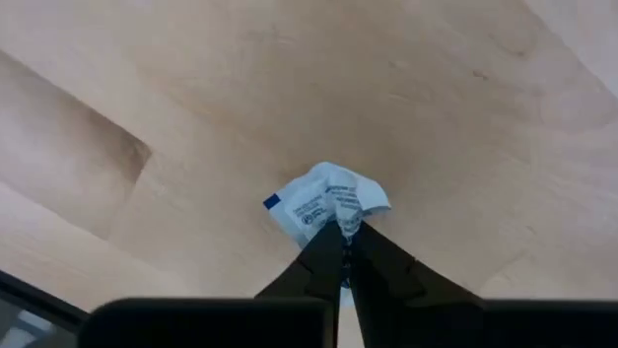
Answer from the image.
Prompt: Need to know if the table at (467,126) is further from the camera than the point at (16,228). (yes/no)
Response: no

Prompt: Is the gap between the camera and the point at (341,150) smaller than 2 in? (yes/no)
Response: no

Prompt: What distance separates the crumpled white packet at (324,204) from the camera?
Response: 3.9 in

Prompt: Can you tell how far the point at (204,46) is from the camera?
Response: 3.3 in

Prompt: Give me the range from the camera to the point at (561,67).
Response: 3.1 in

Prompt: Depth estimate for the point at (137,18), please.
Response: 3.3 in

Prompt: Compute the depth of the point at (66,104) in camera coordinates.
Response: 3.7 in

